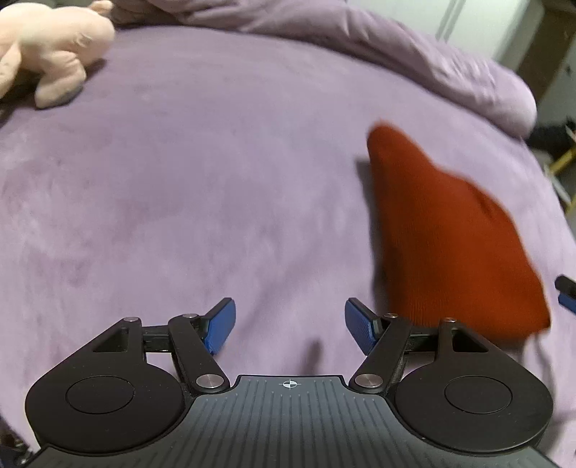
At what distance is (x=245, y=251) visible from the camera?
0.238m

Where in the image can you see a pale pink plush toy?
[50, 43]

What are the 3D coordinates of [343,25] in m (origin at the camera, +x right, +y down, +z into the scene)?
(0.168, -0.642, 0.601)

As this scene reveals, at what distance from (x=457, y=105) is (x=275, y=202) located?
76.6cm

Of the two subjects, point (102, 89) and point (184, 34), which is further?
point (184, 34)

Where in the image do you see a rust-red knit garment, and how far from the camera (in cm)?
[446,245], 21.9 cm

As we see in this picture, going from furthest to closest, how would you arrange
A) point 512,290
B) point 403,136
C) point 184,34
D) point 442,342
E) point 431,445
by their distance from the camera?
point 184,34 → point 403,136 → point 512,290 → point 442,342 → point 431,445

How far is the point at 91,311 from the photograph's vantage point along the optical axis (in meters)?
0.173

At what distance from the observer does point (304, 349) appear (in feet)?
0.644

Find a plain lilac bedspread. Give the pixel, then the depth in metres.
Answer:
(187, 187), 0.267 metres

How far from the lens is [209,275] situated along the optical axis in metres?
0.218

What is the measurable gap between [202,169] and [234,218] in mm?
78

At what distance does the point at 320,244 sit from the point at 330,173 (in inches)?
4.26

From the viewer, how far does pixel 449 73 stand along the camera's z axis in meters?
0.610

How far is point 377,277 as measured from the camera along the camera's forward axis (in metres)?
0.247

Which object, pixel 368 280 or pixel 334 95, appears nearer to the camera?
pixel 368 280

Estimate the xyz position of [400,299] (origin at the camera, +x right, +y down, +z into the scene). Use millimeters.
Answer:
(95, 51, 208)

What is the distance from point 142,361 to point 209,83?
0.475 meters

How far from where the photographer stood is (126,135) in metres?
0.297

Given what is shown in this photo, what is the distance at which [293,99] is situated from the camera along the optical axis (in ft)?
1.363
